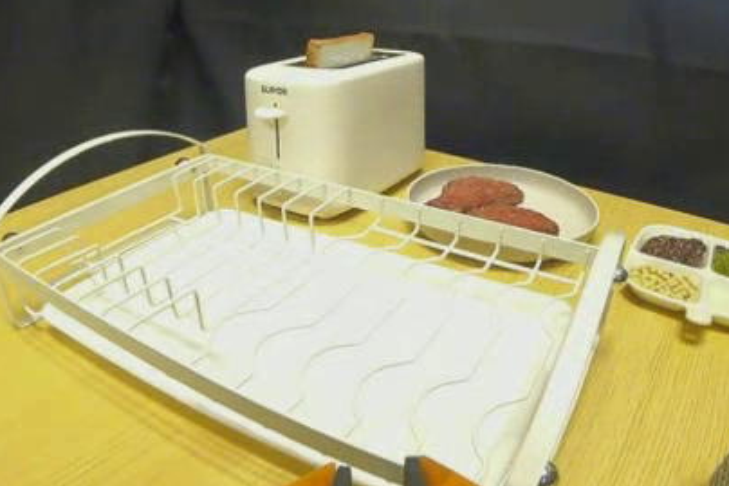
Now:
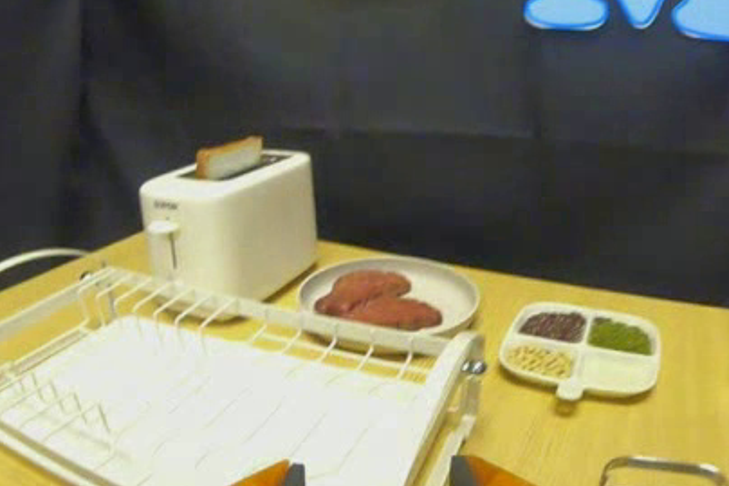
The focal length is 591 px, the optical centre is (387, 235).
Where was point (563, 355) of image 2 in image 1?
[688, 279]
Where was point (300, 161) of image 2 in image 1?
[413, 60]
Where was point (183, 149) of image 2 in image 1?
[285, 48]
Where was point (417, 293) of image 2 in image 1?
[531, 204]
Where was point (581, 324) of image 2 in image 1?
[703, 251]
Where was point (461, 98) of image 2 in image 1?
[582, 14]
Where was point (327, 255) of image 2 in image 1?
[434, 161]
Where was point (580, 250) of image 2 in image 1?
[697, 177]
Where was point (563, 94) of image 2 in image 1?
[686, 19]
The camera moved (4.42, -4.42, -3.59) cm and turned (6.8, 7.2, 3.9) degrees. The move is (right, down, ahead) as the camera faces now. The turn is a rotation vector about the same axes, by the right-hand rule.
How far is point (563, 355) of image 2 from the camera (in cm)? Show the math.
Same point in image 1: (688, 279)
Lens distortion: too large to triangulate
Estimated depth ≈ 54.1 cm
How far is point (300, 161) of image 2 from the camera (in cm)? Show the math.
Same point in image 1: (413, 60)
Lens distortion: too large to triangulate
Estimated depth ≈ 72.4 cm
